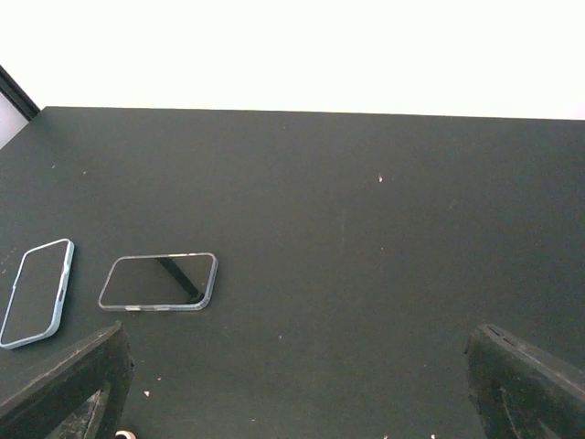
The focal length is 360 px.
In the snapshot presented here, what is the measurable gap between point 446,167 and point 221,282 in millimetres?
333

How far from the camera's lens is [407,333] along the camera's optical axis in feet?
1.192

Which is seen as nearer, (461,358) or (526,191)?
(461,358)

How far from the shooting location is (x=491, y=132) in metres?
0.506

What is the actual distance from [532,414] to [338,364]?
30.8cm

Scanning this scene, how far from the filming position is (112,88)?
0.725 m

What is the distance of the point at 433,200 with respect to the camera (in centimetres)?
45.4

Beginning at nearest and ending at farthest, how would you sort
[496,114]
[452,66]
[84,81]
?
[452,66], [496,114], [84,81]

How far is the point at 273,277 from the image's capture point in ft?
1.421

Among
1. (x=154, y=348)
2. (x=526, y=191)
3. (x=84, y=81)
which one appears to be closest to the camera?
(x=154, y=348)

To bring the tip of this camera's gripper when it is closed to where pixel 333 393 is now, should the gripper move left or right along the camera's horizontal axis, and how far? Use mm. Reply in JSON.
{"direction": "right", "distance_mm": 40}

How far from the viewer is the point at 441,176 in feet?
1.560

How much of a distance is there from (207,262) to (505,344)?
405 mm

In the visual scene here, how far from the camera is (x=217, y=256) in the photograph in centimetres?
46.9

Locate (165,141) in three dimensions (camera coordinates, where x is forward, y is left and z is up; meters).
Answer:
(0.648, 0.223, 0.144)

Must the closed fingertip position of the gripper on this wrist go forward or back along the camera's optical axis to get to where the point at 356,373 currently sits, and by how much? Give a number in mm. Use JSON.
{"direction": "forward", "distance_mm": 254}

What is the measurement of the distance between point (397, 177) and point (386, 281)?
0.158 meters

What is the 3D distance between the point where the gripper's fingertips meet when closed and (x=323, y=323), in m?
0.304

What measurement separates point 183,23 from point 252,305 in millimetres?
455

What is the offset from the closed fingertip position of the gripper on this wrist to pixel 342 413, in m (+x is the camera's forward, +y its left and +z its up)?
(0.236, -0.047, -0.147)

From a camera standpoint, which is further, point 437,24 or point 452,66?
point 452,66

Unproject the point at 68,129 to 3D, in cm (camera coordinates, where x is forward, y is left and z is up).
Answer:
(74.6, 46.5, 19.2)

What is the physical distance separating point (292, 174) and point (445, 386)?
334 mm

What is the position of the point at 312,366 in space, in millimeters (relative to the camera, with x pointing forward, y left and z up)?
(362, -24, -148)

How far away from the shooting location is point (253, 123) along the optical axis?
62.9cm

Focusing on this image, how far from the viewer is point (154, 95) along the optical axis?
27.79 inches

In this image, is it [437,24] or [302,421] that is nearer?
[302,421]
